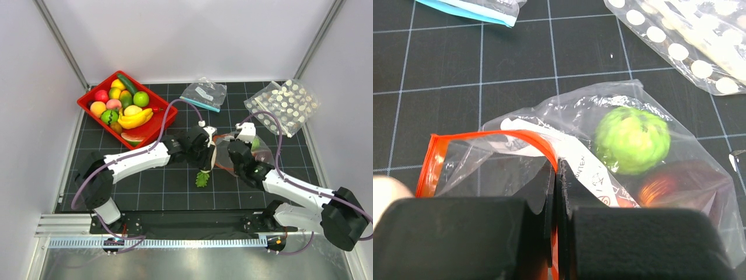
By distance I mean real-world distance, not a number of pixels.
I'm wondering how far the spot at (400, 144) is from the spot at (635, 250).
A string stretched from the spot at (635, 250) to the spot at (400, 144) would measure 328 mm.

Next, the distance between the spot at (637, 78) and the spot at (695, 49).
The distance of the spot at (637, 78) from the spot at (695, 49) is about 102 mm.

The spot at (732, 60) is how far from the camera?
The spot at (732, 60) sits 311 mm from the camera.

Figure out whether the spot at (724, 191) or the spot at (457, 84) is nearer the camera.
Depth-wise, of the spot at (457, 84) and the spot at (724, 191), the nearer is the spot at (724, 191).

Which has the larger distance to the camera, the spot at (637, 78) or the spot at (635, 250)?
Looking at the spot at (637, 78) and the spot at (635, 250), the one further back is the spot at (637, 78).

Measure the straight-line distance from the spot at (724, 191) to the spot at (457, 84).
Going straight from the spot at (724, 191) to the spot at (457, 84) covers 365 mm.

